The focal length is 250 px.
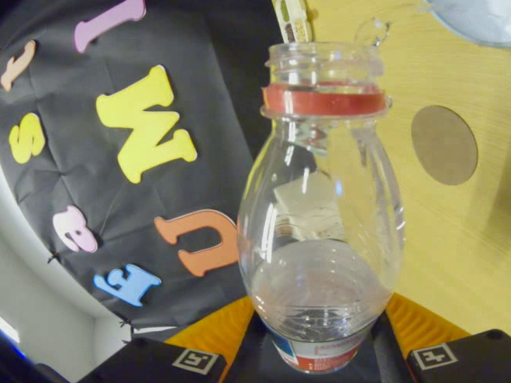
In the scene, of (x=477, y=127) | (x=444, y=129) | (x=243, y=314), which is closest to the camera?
(x=243, y=314)

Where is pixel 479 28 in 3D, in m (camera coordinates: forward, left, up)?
(0.092, -0.168, 0.157)

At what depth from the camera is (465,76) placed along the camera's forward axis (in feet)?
0.44

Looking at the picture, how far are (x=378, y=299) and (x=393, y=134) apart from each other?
271 millimetres

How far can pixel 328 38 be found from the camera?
0.32 m

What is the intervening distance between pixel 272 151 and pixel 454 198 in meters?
0.24

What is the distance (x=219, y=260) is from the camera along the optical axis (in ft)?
2.96

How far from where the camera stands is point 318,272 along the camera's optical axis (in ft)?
0.25

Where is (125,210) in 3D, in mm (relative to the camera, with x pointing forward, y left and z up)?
(806, 473, -78)

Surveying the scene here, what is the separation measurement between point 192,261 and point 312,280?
899 millimetres

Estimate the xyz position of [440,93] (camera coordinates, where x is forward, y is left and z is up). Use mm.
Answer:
(175, -173, 112)

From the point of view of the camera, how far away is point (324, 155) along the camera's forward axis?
0.07m

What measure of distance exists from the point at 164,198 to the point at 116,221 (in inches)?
9.62

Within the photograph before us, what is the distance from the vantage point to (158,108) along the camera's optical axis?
682 millimetres

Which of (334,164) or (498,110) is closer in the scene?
(334,164)

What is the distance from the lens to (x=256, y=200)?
79mm

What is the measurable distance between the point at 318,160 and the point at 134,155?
79.8 centimetres

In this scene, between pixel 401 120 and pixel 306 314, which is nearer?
pixel 306 314

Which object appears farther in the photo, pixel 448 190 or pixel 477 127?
pixel 448 190

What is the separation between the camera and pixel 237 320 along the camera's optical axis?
10.6 cm

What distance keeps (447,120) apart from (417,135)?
0.176 feet

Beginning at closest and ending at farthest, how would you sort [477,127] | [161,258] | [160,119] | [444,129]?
1. [477,127]
2. [444,129]
3. [160,119]
4. [161,258]

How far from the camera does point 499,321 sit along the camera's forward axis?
0.15 m
